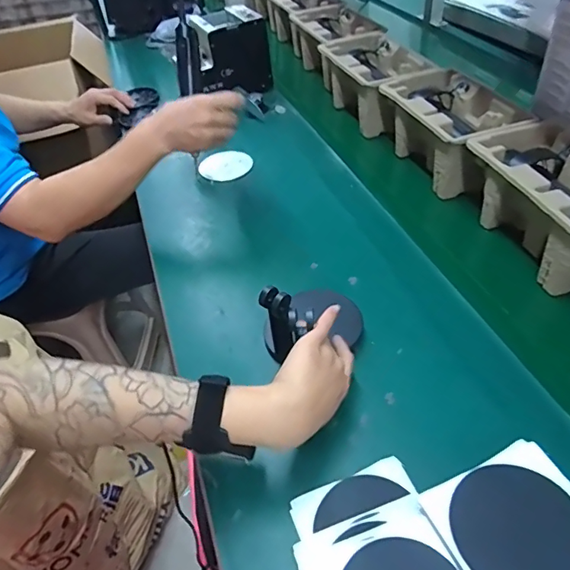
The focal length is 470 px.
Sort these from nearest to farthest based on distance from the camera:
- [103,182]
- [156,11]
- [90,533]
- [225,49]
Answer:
[103,182], [90,533], [225,49], [156,11]

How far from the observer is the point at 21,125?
100.2 cm

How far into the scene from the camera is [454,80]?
2.579 ft

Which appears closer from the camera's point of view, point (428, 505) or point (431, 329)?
point (428, 505)

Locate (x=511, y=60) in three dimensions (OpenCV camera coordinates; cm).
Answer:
(56.4, -55.9, 116.1)

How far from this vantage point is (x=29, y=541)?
0.62 metres

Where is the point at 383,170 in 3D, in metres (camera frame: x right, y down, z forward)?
(0.181, -0.210, 0.860)

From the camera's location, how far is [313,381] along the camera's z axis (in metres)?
0.39

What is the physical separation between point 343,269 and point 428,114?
0.914 ft

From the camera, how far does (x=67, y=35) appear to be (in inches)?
54.20

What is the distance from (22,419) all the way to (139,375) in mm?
83

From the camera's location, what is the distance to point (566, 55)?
650mm

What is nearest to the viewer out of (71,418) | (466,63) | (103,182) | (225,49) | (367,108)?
(71,418)

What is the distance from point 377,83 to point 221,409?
64.4 centimetres

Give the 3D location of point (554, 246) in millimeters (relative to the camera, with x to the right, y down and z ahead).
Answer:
(308, -44, 532)

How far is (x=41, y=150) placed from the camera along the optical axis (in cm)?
111.2

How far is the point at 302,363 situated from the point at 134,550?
80.0 centimetres

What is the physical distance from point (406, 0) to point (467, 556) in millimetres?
2044

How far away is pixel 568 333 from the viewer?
55.3cm

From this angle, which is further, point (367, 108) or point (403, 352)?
point (367, 108)

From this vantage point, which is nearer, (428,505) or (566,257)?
(428,505)

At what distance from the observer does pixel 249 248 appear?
67.8 cm

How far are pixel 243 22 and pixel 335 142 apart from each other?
0.30 metres
